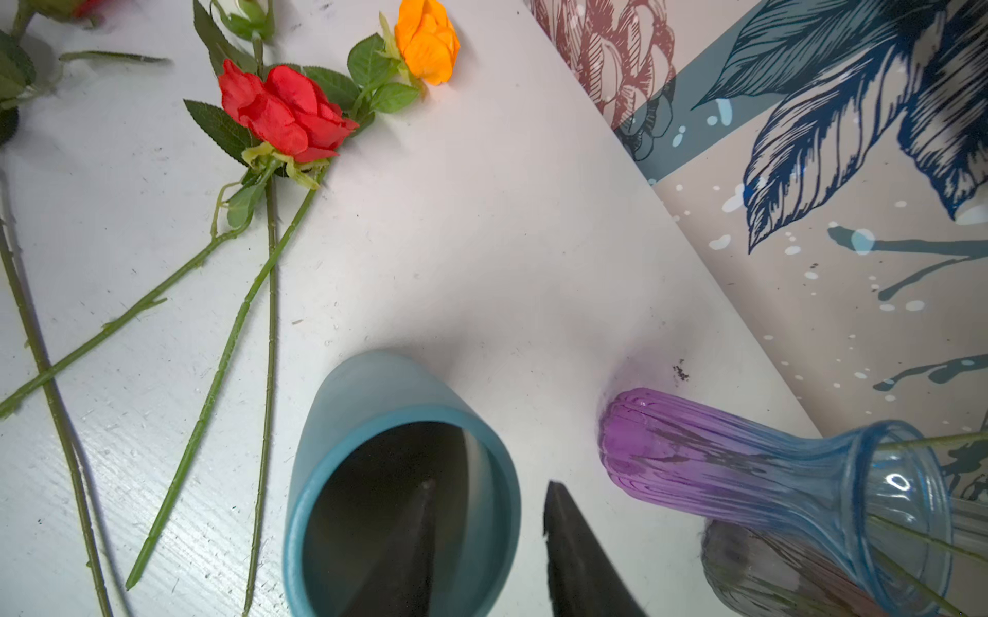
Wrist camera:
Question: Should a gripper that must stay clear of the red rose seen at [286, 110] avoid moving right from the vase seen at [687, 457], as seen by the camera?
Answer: no

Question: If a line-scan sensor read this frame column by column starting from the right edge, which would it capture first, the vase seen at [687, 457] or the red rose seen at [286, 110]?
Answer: the vase

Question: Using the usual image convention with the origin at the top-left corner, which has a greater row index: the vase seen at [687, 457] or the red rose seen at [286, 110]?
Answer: the vase

